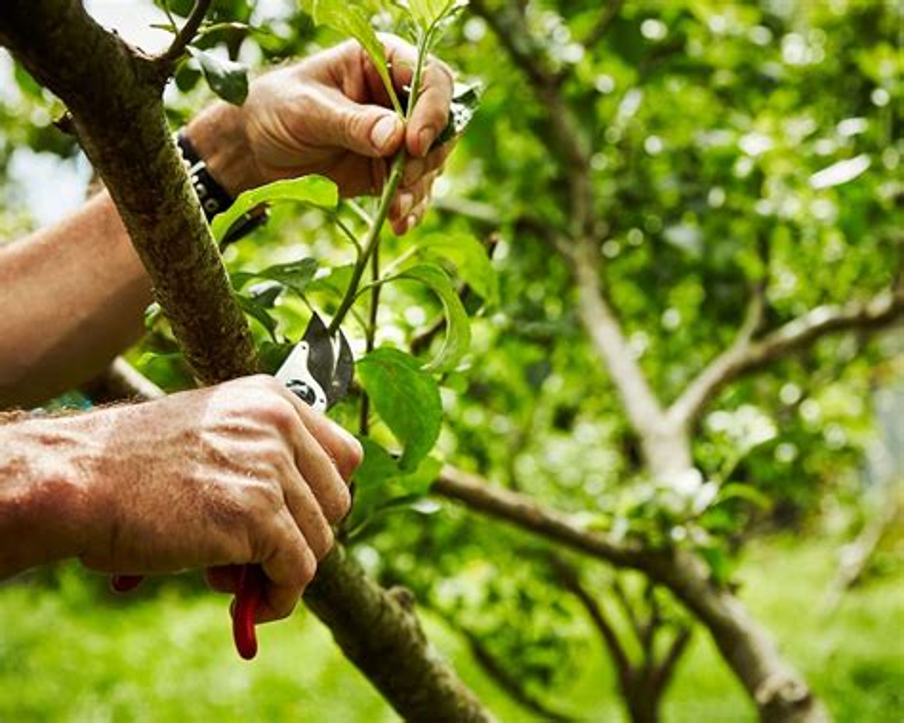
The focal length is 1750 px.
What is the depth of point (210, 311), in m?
0.797
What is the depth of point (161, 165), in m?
0.731
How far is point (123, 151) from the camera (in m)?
0.717
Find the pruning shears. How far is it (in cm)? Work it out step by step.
Position in the image: (315, 390)
Edge pixels: (235, 645), (338, 332)
Apparent span = √((338 − 235)² + (645 − 332)²) = 330 px
True span ≈ 16.5 cm
Depth = focal length × true span / apparent span = 1750 × 16.5 / 330 = 87.5 cm
